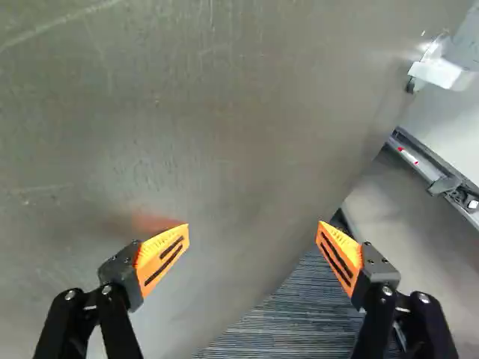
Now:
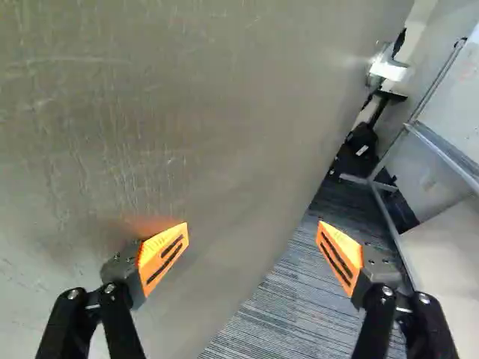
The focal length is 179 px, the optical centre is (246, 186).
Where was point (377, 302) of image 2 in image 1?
on the gripper
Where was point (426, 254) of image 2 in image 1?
[355, 196]
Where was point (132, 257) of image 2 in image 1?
moved
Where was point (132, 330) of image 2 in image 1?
on the gripper
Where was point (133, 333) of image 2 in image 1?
on the gripper
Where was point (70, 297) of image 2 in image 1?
on the gripper
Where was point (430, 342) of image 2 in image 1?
on the gripper
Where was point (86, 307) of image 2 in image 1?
on the gripper
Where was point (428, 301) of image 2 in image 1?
on the gripper
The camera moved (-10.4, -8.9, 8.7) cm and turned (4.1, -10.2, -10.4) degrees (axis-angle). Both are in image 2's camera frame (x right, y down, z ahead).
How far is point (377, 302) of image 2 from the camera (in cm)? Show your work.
Same point in image 1: it moves with the camera, so can't triangulate
Estimated depth ≈ 9.8 cm
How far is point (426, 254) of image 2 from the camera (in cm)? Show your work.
Same point in image 1: (355, 196)
Lens distortion: too large to triangulate
Estimated depth ≈ 106.3 cm
